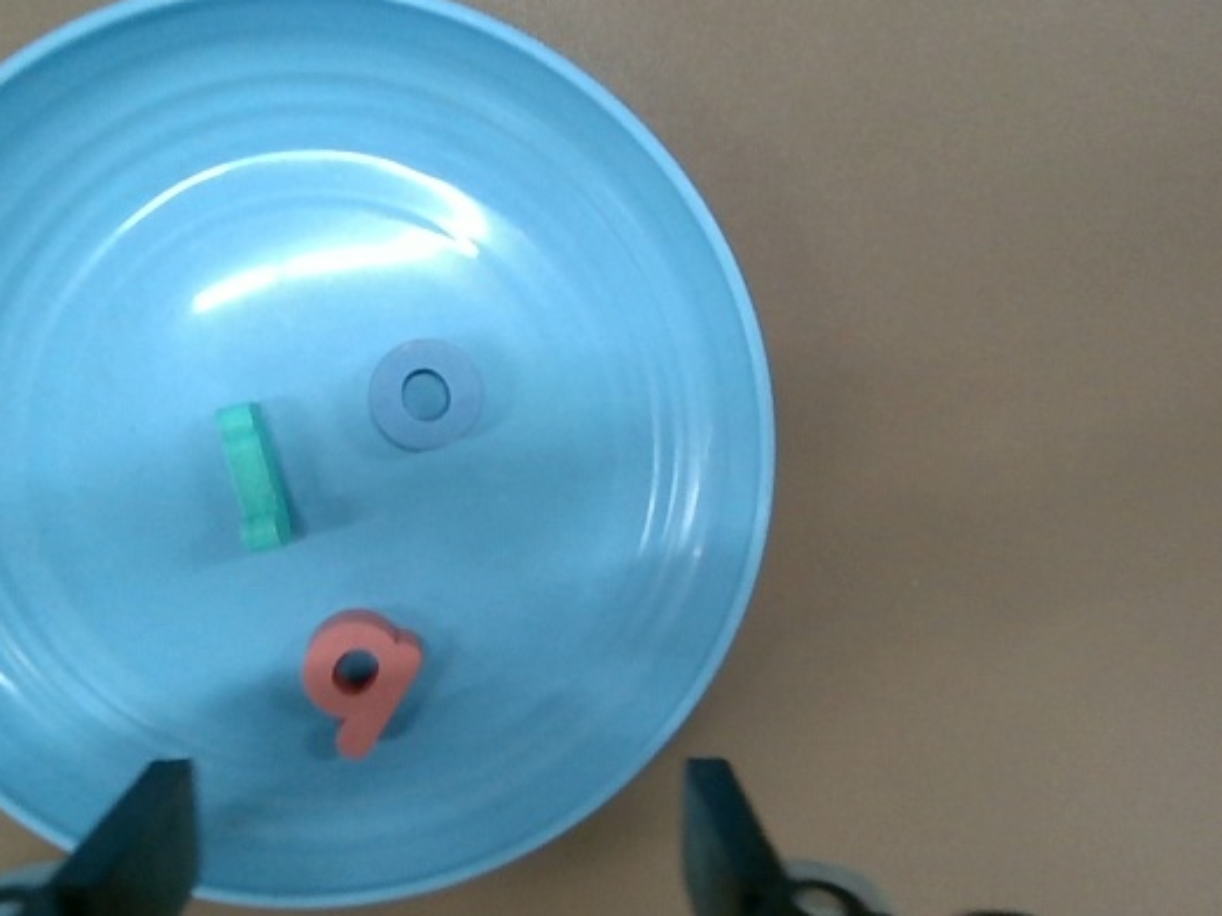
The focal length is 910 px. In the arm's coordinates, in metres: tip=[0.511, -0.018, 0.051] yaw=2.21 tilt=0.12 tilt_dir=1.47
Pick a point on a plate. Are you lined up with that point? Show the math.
Plate: at (47, 223)
Going straight down, the gripper lands at: (434, 671)
Error right in the picture: about -0.077 m
Error up in the picture: about 0.104 m
Picture right, in the arm's axes = (cos(yaw), sin(yaw)) = (cos(2.21), sin(2.21)) = (-0.597, 0.803)
Picture up, in the arm's axes = (-sin(yaw), cos(yaw)) = (-0.803, -0.597)
Move = error right * picture right + error up * picture up = -0.077 * (-0.597, 0.803) + 0.104 * (-0.803, -0.597) = (-0.038, -0.124) m
New position = tip + move = (0.511, -0.018) + (-0.038, -0.124) = (0.473, -0.142) m
Length of the move = sqrt((-0.038)^2 + (-0.124)^2) = 0.130 m
Lined up (within 0.02 m)? 0.130 >= 0.02, so no
